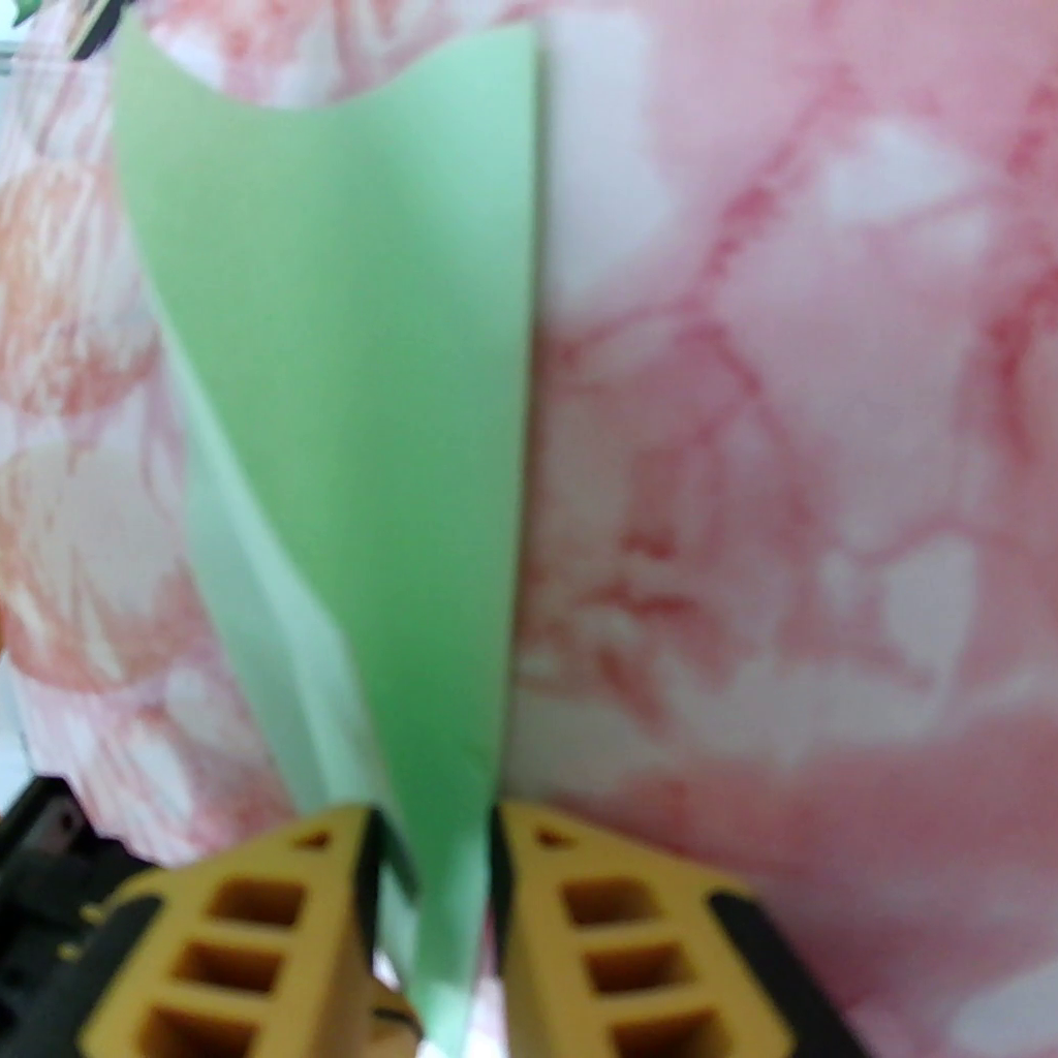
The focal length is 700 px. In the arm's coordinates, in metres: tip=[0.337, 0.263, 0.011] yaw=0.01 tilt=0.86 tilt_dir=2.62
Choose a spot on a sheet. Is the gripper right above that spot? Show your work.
Sheet: at (372, 411)
Where the gripper would land: (500, 823)
Gap right in the image ≈ -0.025 m
Gap up in the image ≈ 0.061 m
Image right, in the arm's axes = (cos(yaw), sin(yaw)) = (cos(0.01), sin(0.01)) = (1.000, 0.010)
Image up, in the arm's axes = (-sin(yaw), cos(yaw)) = (-0.010, 1.000)
Move = gap right × image right + gap up × image up = -0.025 × (1.000, 0.010) + 0.061 × (-0.010, 1.000) = (-0.026, 0.061) m
Goal = tip + move = (0.337, 0.263) + (-0.026, 0.061) = (0.311, 0.324) m
Length of the move = √((-0.026)² + 0.061²) = 0.066 m
Lined up (within 0.02 m)? 0.066 ≥ 0.02, so no
